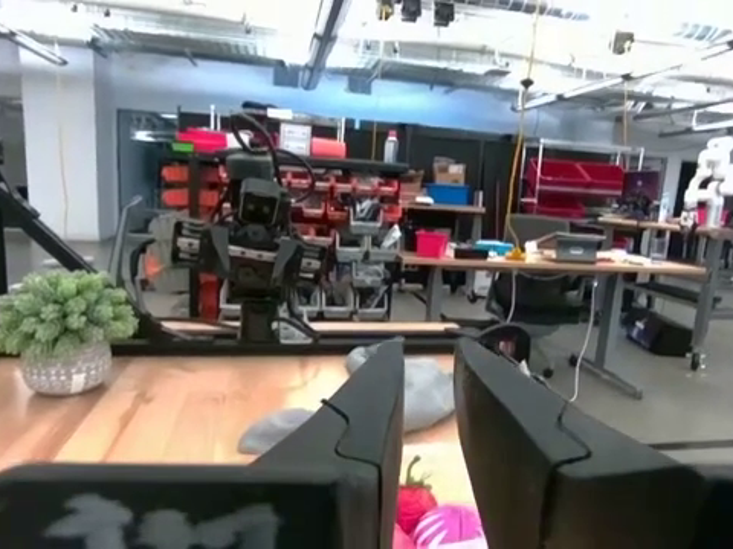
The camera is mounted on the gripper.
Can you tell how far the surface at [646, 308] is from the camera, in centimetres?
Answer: 384.8
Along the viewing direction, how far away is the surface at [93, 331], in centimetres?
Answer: 56.2
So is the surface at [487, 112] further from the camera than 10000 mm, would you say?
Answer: no
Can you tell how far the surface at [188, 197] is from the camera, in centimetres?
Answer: 260.4
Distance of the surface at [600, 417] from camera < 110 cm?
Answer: no
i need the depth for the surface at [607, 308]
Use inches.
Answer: 120.2
